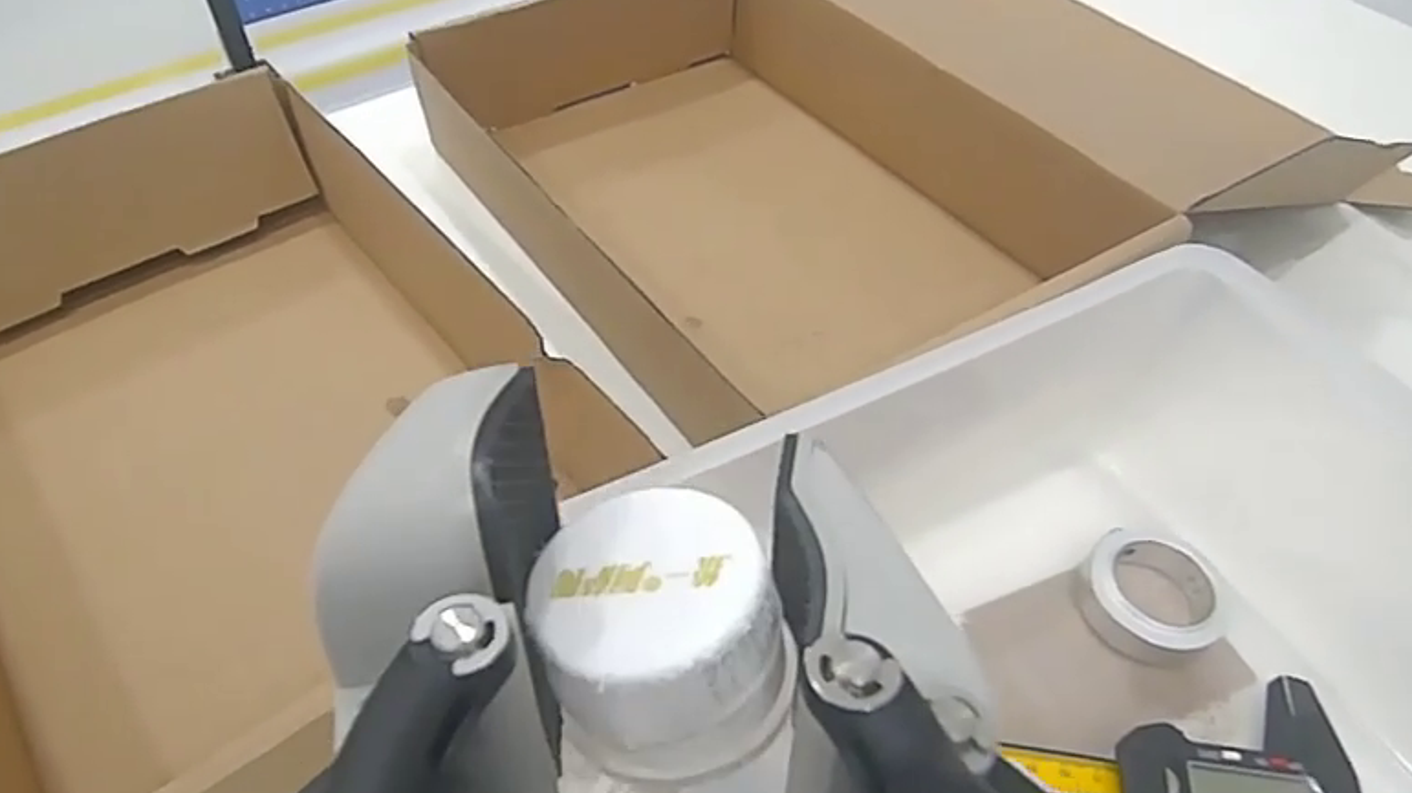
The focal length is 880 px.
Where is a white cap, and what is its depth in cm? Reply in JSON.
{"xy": [651, 608], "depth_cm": 11.5}
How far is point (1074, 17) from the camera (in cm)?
60.2
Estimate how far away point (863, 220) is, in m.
0.45
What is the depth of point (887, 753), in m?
0.08
